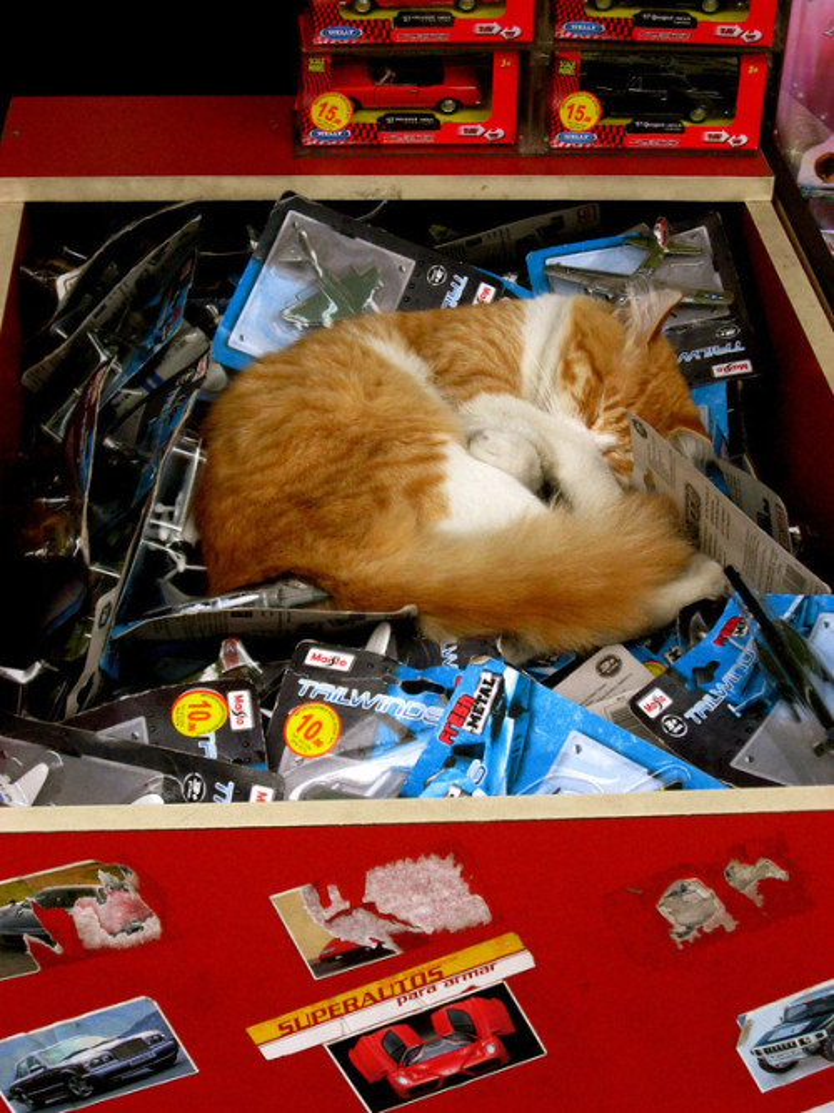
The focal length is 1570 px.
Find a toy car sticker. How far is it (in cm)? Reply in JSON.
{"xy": [391, 995], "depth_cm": 69.9}
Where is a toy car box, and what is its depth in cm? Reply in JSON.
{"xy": [654, 100], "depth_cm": 95.9}
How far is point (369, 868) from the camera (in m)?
0.665
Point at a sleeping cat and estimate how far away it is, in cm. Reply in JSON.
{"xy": [462, 473], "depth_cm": 87.0}
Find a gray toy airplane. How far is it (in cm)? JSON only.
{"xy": [643, 271], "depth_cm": 96.6}
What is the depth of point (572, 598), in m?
0.782
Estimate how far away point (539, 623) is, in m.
0.786
